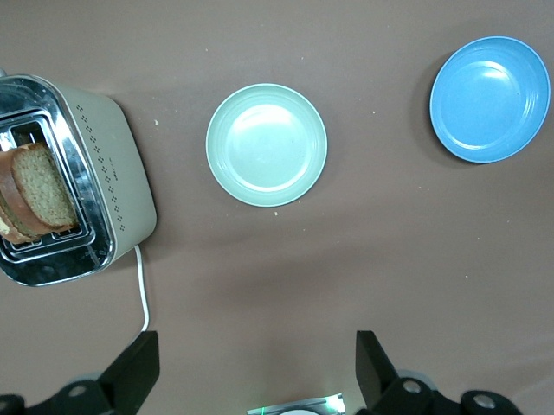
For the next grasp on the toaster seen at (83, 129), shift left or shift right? It's left for the toaster seen at (83, 129).
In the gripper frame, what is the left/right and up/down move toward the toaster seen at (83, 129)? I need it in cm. Go 23.1 centimeters left and 14.1 centimeters up.
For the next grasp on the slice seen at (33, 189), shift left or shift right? It's left for the slice seen at (33, 189).
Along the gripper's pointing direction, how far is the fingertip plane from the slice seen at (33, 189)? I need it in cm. Approximately 21.2 centimeters.
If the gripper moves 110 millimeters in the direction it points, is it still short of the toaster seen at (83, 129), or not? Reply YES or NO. YES
